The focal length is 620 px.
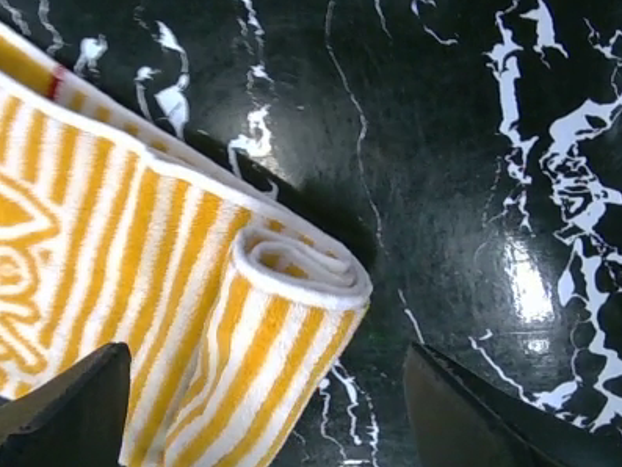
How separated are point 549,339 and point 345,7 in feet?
0.548

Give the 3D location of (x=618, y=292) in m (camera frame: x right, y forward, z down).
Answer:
(0.128, 0.261, 0.025)

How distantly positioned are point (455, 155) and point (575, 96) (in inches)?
1.93

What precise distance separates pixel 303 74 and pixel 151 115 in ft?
0.255

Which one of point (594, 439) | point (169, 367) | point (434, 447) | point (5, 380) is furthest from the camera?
point (5, 380)

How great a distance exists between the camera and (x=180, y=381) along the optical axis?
1.034 ft

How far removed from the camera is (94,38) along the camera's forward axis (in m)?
0.288

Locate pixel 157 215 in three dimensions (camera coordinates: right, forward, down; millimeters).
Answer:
(-72, 284, -8)

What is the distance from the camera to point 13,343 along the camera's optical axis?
1.073ft

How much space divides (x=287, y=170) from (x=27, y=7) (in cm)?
14.8

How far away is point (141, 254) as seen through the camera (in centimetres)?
29.4

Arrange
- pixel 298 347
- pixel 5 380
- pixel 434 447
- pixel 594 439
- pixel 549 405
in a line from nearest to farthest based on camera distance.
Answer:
pixel 594 439 → pixel 434 447 → pixel 298 347 → pixel 549 405 → pixel 5 380

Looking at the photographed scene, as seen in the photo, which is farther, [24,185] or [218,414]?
[24,185]

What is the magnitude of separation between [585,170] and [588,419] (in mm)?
117

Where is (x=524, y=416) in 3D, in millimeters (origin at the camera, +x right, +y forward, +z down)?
(34, 99, 29)

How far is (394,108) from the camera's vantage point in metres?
0.262

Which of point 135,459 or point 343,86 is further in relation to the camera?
point 135,459

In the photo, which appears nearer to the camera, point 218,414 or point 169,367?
point 218,414

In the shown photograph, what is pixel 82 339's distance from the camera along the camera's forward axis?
0.319 meters

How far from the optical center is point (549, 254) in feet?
0.866

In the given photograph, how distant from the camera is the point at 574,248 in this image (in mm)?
260

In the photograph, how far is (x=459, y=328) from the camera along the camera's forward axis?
0.936ft

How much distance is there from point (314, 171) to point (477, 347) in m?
0.110
